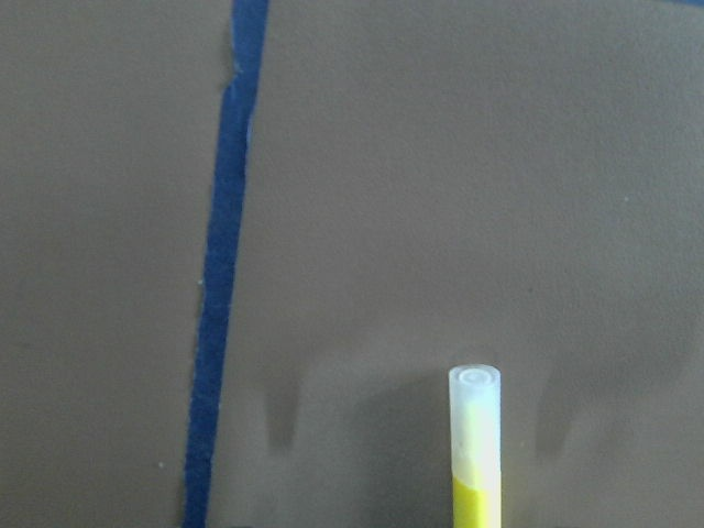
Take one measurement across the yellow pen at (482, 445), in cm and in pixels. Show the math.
True size ≈ 1.6 cm
Edges: (452, 446), (500, 445)
Apparent size = √((500 - 452)² + (446 - 445)²) = 48 px
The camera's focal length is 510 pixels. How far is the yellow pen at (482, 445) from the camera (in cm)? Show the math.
Depth = focal length · true size / apparent size = 510 · 1.6 / 48 = 17.0 cm
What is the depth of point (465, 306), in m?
0.160
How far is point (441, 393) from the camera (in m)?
0.167
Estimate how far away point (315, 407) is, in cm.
17.0
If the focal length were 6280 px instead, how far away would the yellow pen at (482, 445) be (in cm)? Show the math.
Depth = focal length · true size / apparent size = 6280 · 1.6 / 48 = 209.3 cm
